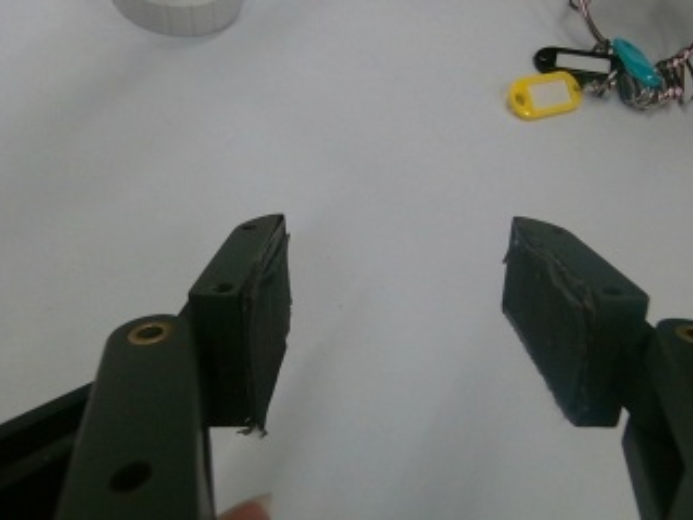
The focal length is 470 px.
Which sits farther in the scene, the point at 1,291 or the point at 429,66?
the point at 429,66

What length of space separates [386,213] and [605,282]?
12.5cm

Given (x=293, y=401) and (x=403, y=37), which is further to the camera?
(x=403, y=37)

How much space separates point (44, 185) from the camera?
175 mm

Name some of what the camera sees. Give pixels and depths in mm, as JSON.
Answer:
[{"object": "yellow tag", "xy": [544, 96], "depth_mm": 240}]

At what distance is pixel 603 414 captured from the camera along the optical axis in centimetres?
7.8

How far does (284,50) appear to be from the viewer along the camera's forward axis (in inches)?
8.87

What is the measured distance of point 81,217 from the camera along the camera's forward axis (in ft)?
0.566

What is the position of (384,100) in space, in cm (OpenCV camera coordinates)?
(1.8, -7.6, 22.4)

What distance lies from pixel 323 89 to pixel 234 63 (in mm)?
42

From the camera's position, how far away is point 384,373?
0.554 ft

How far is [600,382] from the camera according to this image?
7.7 centimetres

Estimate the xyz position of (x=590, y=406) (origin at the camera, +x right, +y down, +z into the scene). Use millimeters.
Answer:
(42, 25, 78)

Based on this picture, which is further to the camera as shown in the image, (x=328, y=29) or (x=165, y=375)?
(x=328, y=29)

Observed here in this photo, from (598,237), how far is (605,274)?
15.3 cm

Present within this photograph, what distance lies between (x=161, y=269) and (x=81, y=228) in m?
0.032

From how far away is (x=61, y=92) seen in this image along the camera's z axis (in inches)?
7.60

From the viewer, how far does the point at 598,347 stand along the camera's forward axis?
75mm
